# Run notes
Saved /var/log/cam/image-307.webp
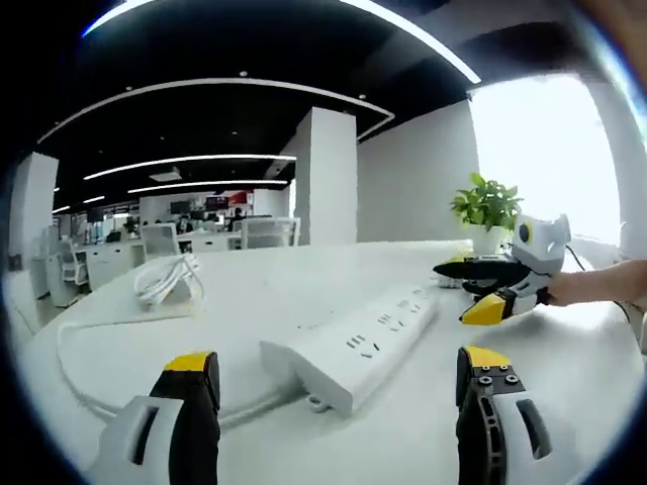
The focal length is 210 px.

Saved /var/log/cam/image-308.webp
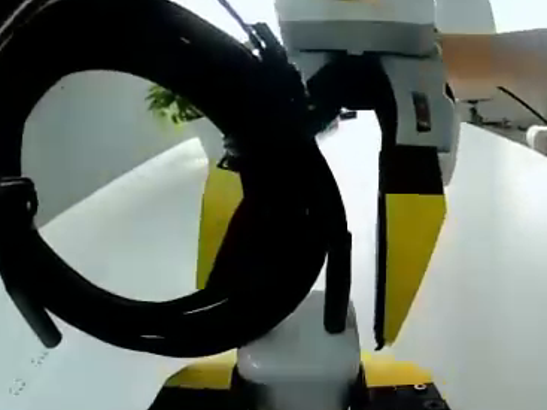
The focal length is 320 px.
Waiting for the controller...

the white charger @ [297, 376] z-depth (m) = 0.074
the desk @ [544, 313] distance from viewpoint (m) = 0.135
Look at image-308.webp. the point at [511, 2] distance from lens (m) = 1.532
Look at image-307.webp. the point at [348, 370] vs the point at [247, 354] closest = point at [348, 370]
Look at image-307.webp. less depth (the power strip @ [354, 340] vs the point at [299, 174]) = power strip @ [354, 340]
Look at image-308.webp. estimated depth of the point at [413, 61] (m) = 0.128
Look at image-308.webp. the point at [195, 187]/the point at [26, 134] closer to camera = point at [195, 187]
